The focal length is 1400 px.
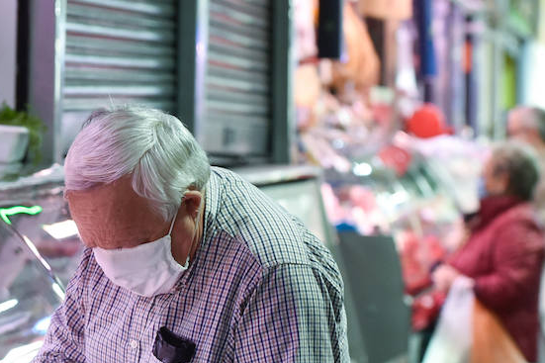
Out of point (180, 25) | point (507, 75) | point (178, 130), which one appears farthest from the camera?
point (507, 75)

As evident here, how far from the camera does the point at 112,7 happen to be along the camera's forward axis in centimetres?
544

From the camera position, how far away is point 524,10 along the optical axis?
1907 centimetres

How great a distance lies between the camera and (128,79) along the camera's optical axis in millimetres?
5625

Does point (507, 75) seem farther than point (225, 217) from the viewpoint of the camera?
Yes

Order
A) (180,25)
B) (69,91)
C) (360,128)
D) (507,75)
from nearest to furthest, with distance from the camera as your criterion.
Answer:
1. (69,91)
2. (180,25)
3. (360,128)
4. (507,75)

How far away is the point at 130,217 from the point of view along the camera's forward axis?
89.5 inches

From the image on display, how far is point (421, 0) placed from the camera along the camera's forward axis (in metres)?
11.6

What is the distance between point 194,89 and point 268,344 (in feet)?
13.1

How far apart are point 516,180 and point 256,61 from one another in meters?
1.65

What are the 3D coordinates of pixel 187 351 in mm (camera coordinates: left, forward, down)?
(143, 2343, 287)

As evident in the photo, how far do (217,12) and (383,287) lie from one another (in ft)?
5.09

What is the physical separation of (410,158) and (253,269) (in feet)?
24.9

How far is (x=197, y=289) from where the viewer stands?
237 centimetres

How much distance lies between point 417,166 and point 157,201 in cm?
794

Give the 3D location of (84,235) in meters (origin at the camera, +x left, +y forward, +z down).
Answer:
(0.32, 2.36, 0.09)

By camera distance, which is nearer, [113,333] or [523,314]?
[113,333]

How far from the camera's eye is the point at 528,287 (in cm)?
676

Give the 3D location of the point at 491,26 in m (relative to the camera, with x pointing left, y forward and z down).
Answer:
(-2.47, 16.32, -1.75)

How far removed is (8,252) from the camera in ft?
11.2

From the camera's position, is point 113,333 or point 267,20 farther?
point 267,20

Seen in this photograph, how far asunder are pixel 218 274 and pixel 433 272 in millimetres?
6340

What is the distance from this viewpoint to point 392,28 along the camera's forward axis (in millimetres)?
11109
